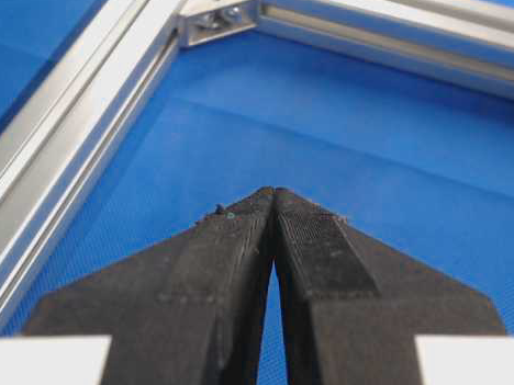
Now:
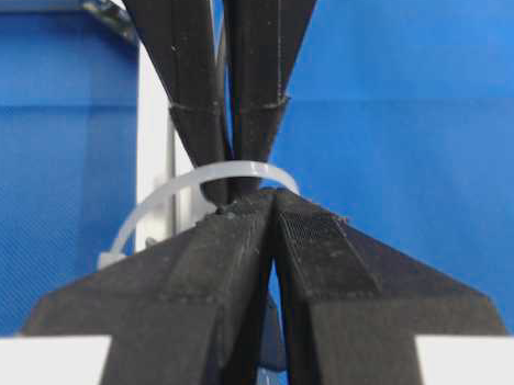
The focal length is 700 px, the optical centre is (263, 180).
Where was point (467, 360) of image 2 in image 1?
on the gripper
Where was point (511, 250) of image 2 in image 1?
out of view
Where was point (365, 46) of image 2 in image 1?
out of view
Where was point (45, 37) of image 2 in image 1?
out of view
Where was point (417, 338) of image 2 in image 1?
on the gripper
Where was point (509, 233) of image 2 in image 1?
out of view
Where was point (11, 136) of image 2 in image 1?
out of view
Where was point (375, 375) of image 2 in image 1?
on the gripper
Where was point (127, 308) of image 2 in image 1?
on the gripper
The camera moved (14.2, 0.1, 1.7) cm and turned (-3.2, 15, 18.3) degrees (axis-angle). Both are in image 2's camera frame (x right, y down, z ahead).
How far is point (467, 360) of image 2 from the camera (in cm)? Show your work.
Same point in image 1: it moves with the camera, so can't triangulate
Depth by eye ≈ 6.6 cm
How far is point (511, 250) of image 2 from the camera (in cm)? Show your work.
Same point in image 1: out of view, so can't triangulate
Depth by eye ≈ 26.3 cm
